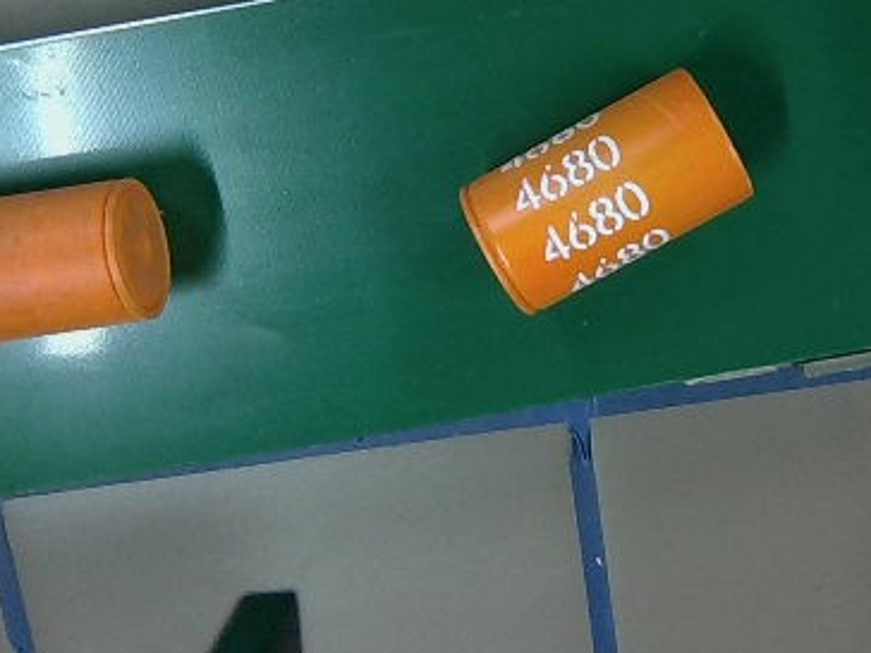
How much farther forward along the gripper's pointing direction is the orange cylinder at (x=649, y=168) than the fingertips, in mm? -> 184
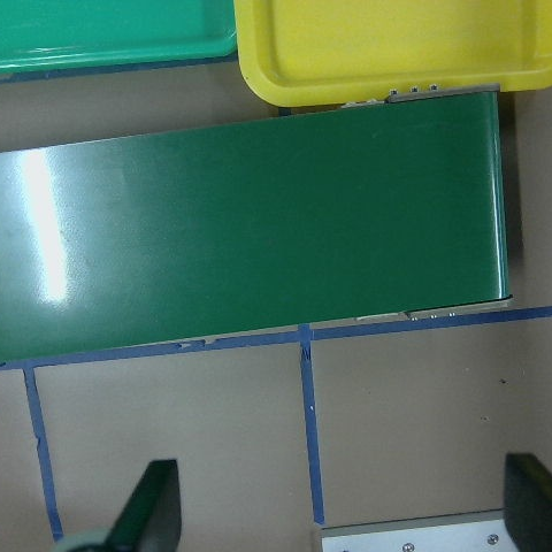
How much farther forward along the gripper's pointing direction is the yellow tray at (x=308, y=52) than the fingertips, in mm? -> 296
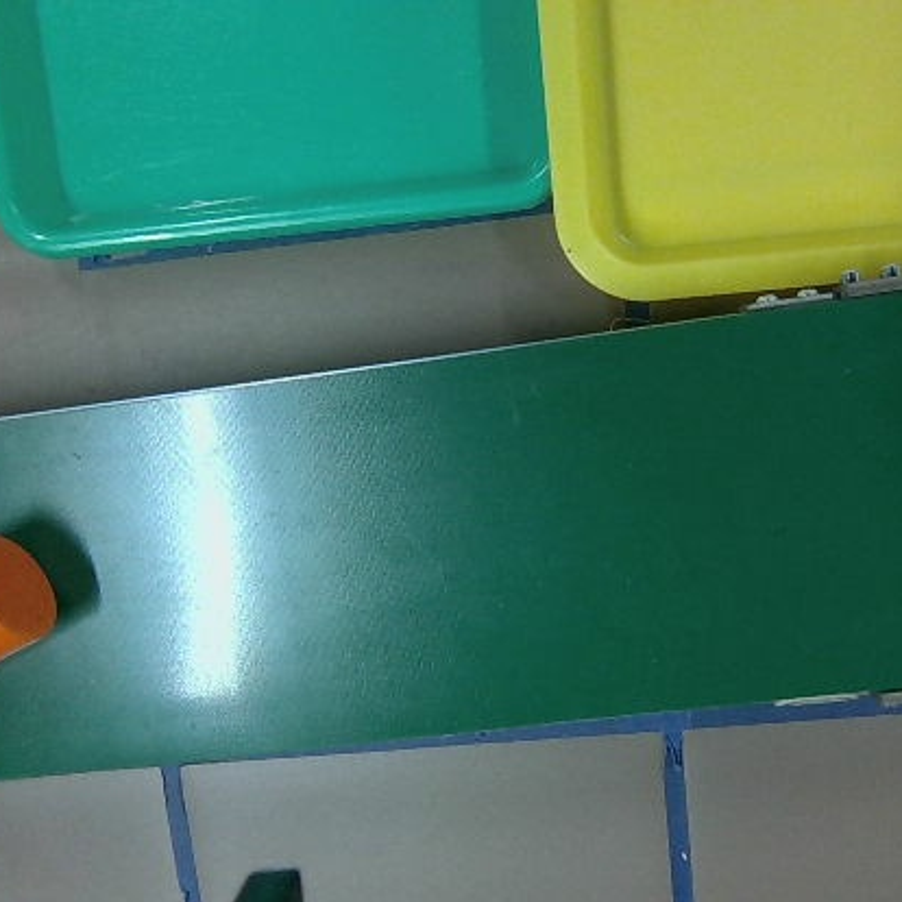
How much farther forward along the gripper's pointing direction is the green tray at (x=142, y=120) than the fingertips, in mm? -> 310
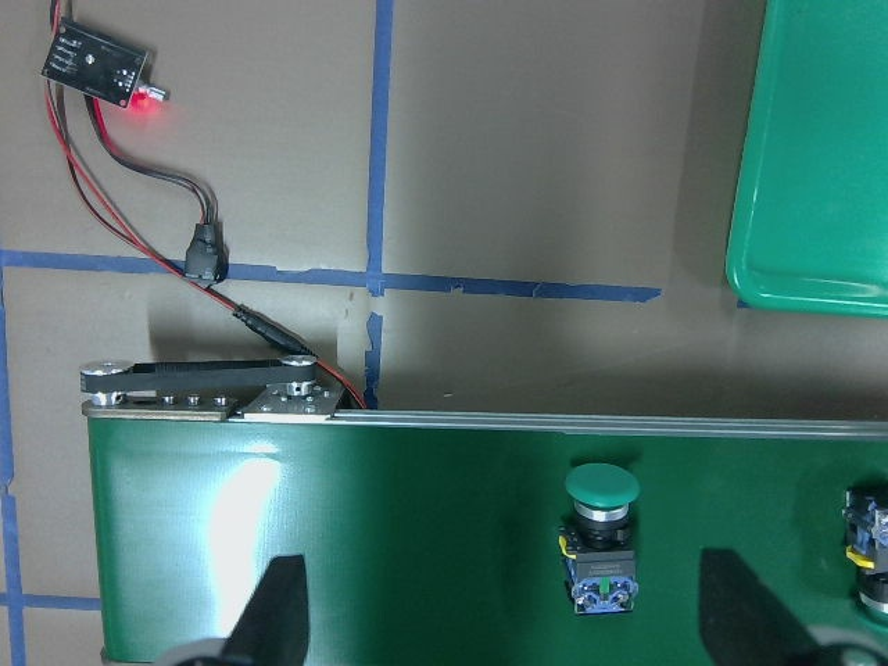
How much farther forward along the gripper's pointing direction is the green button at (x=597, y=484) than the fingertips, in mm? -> 184
